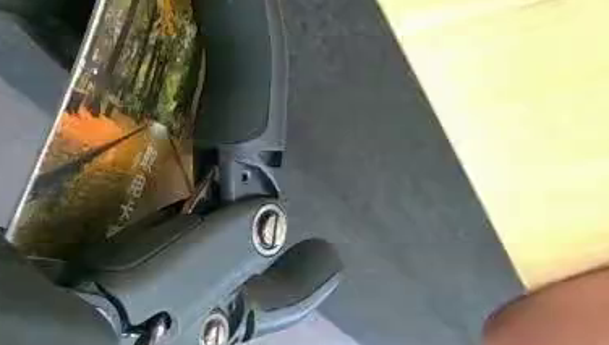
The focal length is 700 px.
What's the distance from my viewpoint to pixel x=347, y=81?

1.60 meters

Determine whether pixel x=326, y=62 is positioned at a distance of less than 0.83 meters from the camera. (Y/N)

N

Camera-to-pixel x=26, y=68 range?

1.52 meters

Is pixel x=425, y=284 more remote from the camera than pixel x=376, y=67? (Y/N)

Y

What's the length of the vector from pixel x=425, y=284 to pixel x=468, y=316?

0.45 meters

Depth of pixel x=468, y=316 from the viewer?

3.10 meters

